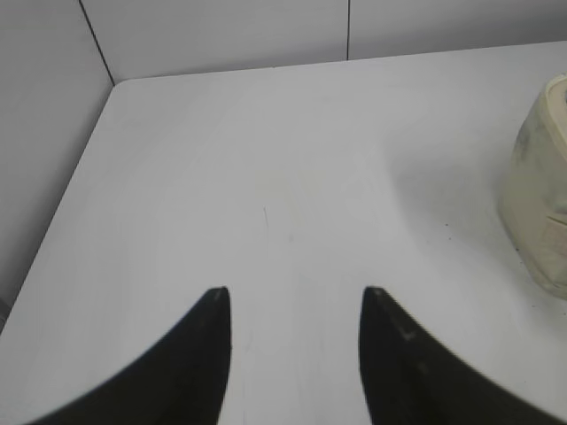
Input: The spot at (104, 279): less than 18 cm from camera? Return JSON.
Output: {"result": false}
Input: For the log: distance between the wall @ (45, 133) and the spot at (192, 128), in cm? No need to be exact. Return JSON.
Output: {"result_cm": 18}
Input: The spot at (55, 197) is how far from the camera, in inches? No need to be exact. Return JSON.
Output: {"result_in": 22}
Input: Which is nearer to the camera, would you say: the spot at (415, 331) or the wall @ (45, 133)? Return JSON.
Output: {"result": "spot at (415, 331)"}
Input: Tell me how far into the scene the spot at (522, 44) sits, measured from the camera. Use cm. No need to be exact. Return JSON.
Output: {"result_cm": 74}
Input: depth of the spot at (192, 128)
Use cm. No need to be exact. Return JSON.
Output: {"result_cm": 60}
